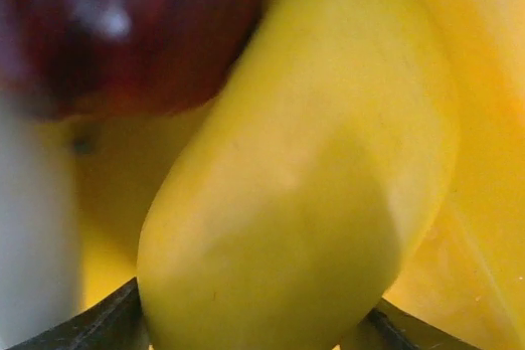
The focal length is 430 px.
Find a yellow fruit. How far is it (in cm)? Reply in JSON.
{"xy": [295, 205], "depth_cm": 9.1}
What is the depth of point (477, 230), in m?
0.140
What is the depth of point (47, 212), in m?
0.121
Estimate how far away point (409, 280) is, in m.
0.150
